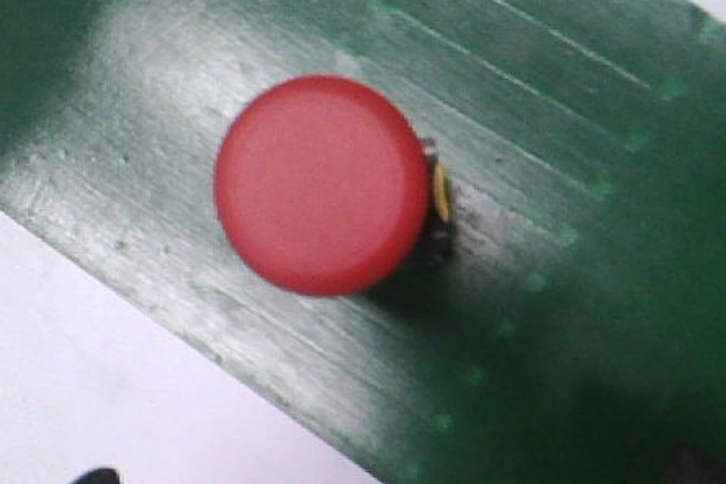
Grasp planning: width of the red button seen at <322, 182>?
3.3 centimetres
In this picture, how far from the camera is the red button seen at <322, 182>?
12.1 centimetres
